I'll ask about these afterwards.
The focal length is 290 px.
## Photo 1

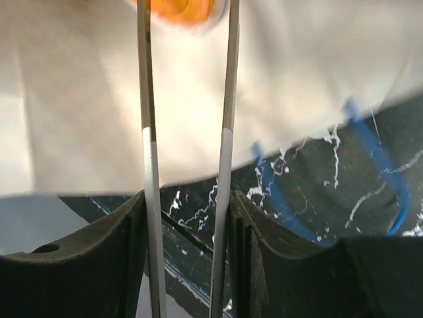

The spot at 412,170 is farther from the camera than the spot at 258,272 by one hundred forty millimetres.
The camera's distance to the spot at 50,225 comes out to five hundred forty-two millimetres.
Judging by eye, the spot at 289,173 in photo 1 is two hundred sixty-five millimetres from the camera.
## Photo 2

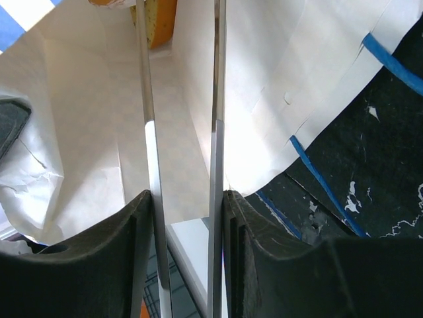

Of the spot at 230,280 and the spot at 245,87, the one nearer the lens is the spot at 230,280.
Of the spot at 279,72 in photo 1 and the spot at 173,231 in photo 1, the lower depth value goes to the spot at 279,72 in photo 1.
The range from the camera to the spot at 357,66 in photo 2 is one hundred thirty-eight millimetres.
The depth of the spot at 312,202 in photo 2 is two hundred forty-four millimetres.
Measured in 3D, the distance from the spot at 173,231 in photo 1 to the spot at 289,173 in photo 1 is one hundred eighty-two millimetres.
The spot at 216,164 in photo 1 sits three hundred millimetres from the camera.
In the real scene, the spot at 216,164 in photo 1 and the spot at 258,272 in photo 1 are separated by two hundred twenty-five millimetres, point to point.
